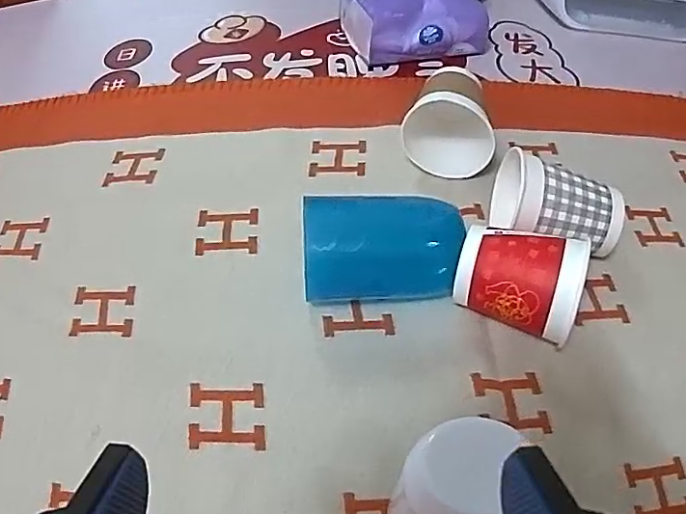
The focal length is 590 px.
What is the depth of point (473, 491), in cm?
23.2
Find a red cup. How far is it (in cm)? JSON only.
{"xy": [519, 283], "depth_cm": 34.4}
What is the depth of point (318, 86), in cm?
55.3
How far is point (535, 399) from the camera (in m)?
0.35
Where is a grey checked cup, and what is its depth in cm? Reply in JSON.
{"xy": [555, 202], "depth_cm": 37.8}
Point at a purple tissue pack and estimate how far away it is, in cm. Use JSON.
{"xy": [413, 16], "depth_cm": 54.9}
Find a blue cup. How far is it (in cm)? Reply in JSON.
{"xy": [377, 261], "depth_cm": 36.1}
